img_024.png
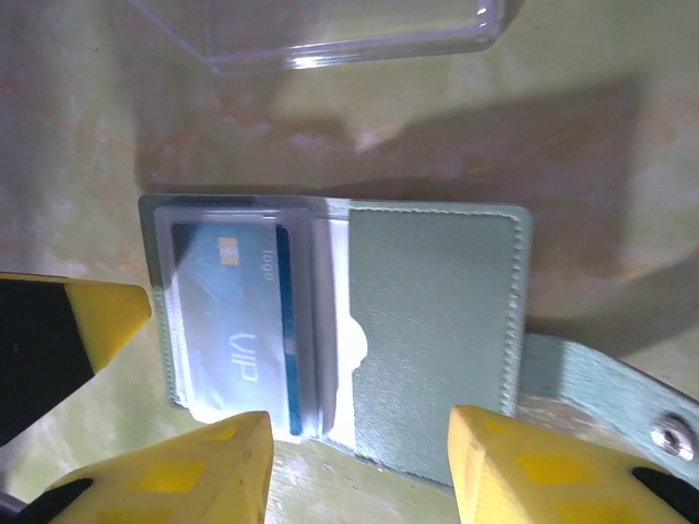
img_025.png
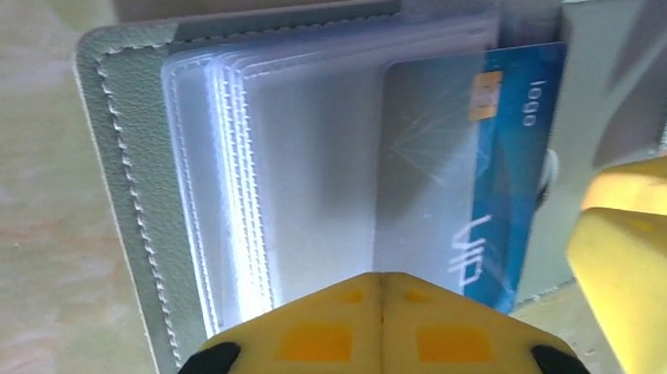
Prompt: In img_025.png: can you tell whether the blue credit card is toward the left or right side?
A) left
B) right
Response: B) right

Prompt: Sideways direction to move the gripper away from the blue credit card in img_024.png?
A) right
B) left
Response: A) right

